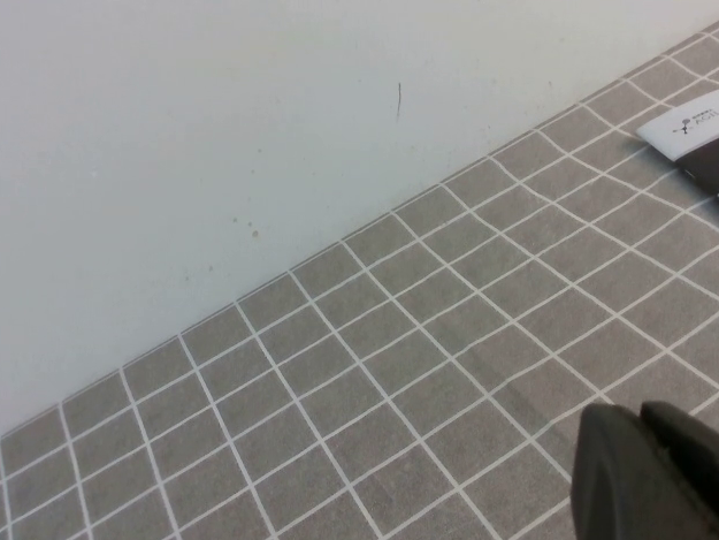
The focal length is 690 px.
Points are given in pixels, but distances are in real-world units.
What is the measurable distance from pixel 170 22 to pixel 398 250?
0.243 m

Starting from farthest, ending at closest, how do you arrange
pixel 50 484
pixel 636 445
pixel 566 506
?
pixel 50 484 > pixel 566 506 > pixel 636 445

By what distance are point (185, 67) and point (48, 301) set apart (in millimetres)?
192

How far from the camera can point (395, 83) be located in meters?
0.539

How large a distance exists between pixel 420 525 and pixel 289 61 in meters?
0.315

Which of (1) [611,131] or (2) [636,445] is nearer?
(2) [636,445]

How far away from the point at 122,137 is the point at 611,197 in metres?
0.357

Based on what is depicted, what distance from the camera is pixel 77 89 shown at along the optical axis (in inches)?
16.92

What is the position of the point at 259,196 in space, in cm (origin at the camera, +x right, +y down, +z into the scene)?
(-7.7, -5.6, 53.1)

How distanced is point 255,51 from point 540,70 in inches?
10.11

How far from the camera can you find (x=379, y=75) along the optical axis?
0.528 meters

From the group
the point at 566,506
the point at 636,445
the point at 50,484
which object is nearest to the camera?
the point at 636,445

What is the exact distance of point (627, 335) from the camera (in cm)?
43.1

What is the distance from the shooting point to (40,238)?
0.469 m

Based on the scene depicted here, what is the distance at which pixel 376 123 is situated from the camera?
54.9cm

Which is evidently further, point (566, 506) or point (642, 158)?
point (642, 158)

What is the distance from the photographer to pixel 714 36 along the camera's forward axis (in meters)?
0.662

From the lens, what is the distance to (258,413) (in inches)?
18.89

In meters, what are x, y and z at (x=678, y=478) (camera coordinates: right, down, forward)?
(0.039, 0.026, 0.086)

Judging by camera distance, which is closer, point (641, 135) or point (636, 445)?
point (636, 445)

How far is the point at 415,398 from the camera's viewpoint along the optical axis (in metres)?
0.446

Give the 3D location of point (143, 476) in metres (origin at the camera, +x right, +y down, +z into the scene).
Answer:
(-0.146, 0.139, 0.470)

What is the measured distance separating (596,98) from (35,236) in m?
0.489
